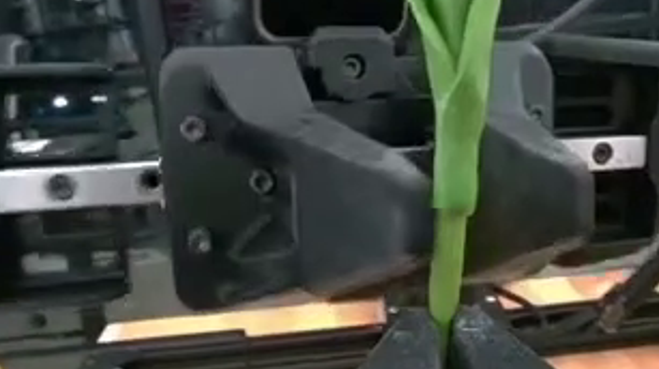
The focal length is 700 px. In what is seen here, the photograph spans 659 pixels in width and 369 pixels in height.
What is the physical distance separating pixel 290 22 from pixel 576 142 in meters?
0.087

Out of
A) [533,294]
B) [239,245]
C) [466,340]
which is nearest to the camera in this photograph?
[466,340]

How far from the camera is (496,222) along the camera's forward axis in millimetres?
117

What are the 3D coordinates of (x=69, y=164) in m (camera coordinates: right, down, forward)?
(-0.064, -0.005, 0.174)

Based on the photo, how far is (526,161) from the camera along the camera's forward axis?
0.111 m

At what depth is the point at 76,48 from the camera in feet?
10.667

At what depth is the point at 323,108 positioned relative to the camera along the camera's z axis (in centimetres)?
18.1

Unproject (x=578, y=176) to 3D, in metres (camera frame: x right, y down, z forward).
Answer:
(0.039, -0.001, 0.107)

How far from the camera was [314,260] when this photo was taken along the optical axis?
0.123 m

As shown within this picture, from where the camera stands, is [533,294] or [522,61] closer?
[522,61]

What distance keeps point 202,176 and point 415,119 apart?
0.204 feet

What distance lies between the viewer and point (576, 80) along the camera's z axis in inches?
7.83

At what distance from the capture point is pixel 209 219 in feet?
0.512

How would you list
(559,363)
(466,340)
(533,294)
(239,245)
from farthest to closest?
1. (533,294)
2. (559,363)
3. (239,245)
4. (466,340)

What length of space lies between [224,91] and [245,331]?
2.082 ft

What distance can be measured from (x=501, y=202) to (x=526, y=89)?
0.209 ft

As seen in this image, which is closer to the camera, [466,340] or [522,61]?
[466,340]

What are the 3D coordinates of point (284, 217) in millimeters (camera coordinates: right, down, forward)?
(-9, 7, 146)

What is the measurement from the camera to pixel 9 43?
114.67 inches

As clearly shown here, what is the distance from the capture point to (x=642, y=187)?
19.5cm

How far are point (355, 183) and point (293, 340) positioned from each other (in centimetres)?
63.5

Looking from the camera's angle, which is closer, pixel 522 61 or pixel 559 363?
pixel 522 61

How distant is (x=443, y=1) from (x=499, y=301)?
0.677 m
